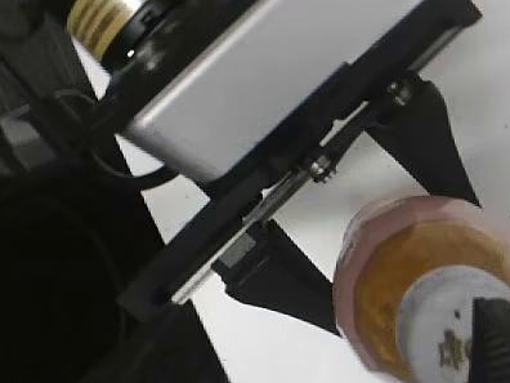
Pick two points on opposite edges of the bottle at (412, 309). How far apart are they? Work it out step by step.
Physical size ≈ 5.5 cm
Endpoints: (368, 368), (483, 216)
Apparent size = √((483 - 368)² + (368 - 216)²) = 191 px
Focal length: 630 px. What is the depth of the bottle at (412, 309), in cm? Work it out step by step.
Distance from the camera = focal length × physical size / apparent size = 630 × 5.5 / 191 = 18.1 cm
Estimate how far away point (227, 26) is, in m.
0.131
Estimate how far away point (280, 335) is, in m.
0.356
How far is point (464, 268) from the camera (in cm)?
14.7
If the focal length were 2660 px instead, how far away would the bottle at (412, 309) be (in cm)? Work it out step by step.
Distance from the camera = focal length × physical size / apparent size = 2660 × 5.5 / 191 = 76.6 cm
